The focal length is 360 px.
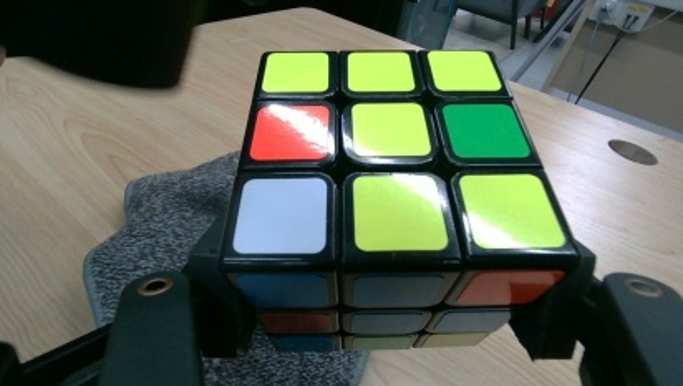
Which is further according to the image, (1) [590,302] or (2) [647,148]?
(2) [647,148]

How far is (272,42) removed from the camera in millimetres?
495

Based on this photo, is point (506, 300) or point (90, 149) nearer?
point (506, 300)

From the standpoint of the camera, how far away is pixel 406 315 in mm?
69

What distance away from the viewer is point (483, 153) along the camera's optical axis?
0.06 m

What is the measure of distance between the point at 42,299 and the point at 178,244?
0.235ft

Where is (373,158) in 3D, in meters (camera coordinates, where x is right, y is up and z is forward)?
(0.006, 0.006, 0.061)

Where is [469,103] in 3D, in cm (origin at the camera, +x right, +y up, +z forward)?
(2.5, 1.7, 6.9)

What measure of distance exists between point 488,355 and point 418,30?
5.816 feet

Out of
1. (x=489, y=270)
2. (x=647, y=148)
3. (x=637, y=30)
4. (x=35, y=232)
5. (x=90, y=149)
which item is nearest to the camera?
(x=489, y=270)

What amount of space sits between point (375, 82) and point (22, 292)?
21.5cm

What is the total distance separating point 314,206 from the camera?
2.17 inches

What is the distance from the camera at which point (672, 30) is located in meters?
1.16

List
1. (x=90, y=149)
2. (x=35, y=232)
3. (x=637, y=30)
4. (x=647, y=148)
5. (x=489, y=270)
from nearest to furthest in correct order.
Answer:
(x=489, y=270) → (x=35, y=232) → (x=90, y=149) → (x=647, y=148) → (x=637, y=30)

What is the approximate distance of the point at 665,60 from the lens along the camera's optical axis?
1206 millimetres

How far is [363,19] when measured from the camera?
1.35 m

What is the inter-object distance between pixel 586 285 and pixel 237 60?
44.3 centimetres

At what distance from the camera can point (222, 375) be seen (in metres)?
0.14

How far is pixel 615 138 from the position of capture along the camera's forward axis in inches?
16.37

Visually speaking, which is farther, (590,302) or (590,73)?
(590,73)

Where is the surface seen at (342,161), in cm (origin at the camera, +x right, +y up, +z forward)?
(0.0, 0.5, 6.1)

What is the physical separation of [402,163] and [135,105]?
34.3 cm

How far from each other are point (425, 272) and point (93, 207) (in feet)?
0.81
